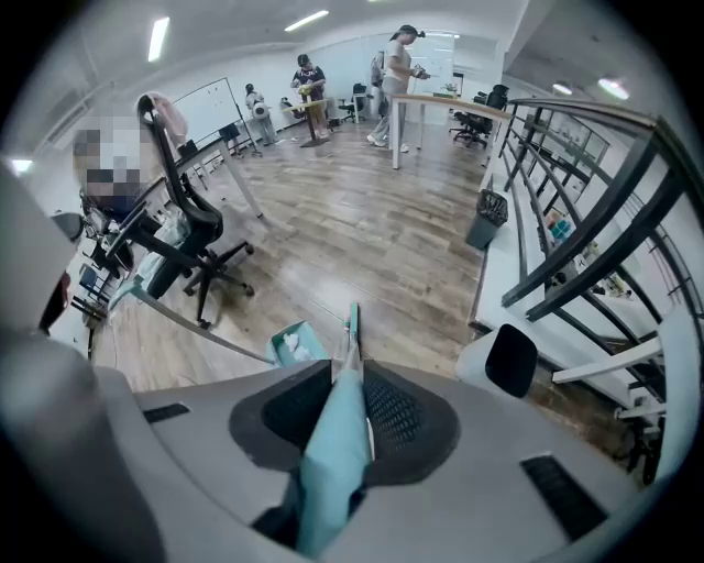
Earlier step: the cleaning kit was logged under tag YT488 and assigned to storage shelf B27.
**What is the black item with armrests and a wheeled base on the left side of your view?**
It is an office chair.

**Estimate the distance from the camera to the dustpan at 292,342. Use cm. Use a full sentence.**
In this image, the depth of the dustpan at 292,342 is roughly 76.0 cm.

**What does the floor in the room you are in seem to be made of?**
Wood or wood-look planks

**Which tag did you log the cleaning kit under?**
Tag YT488

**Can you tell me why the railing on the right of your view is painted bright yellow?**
The railing on the right is not bright yellow; it is black or dark grey.

